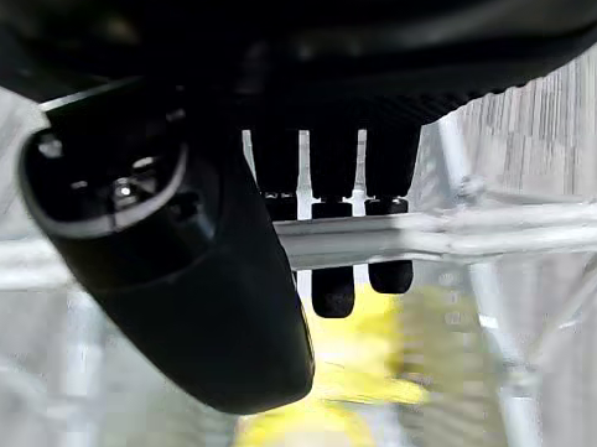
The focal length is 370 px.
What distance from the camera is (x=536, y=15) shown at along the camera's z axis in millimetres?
55

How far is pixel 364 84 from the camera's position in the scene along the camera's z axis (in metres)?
0.060

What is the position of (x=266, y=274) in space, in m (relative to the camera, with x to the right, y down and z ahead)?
(-0.006, 0.009, 0.065)

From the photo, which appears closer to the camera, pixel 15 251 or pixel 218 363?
pixel 218 363

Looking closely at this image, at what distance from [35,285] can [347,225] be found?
11.8 centimetres

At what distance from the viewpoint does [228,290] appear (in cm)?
6.0

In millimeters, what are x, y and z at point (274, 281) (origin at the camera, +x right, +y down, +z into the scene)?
(-4, 11, 67)

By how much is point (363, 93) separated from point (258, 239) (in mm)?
30

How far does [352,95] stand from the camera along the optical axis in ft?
0.206

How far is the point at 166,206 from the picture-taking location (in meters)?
0.050

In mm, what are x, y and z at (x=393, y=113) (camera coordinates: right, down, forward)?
(19, -22, 77)

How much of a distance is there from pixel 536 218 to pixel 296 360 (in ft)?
0.377

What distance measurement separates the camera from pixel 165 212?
0.165 ft

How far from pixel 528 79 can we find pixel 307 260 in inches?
2.78

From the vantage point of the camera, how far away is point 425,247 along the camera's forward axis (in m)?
0.120

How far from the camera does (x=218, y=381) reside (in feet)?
0.234

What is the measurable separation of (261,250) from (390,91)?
0.111ft

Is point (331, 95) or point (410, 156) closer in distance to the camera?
point (331, 95)

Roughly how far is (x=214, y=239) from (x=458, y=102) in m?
0.052

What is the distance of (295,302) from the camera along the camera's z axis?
0.074 m

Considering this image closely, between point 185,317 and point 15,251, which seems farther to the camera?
point 15,251
